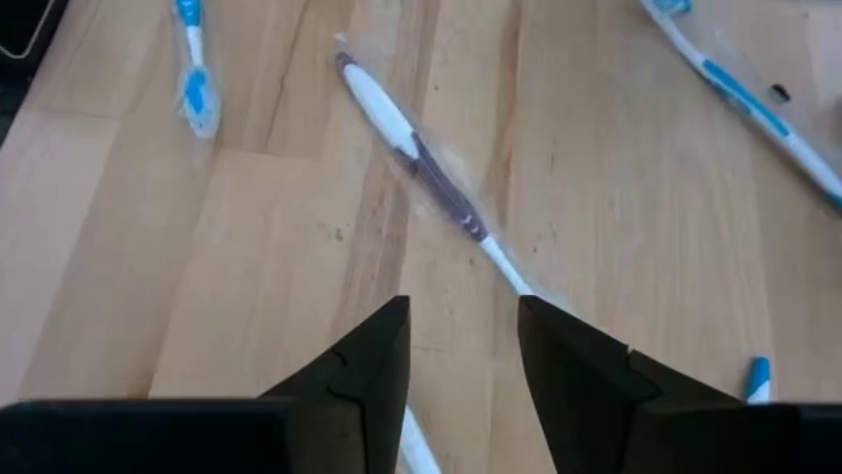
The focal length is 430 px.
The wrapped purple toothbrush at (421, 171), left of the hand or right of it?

My answer: left.

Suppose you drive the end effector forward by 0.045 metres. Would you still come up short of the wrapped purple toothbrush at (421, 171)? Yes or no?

yes

